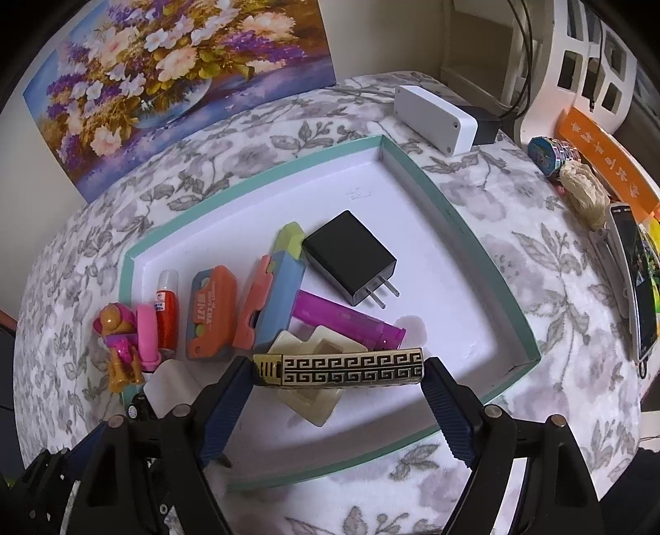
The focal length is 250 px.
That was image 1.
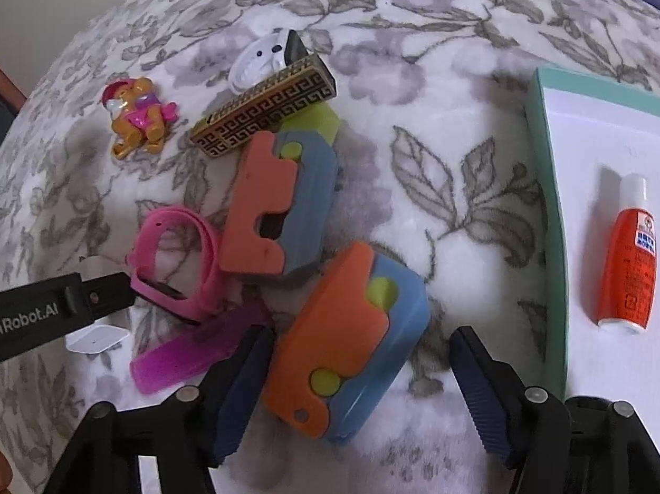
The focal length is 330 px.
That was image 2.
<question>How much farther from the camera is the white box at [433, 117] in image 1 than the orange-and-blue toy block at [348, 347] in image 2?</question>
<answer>108 millimetres</answer>
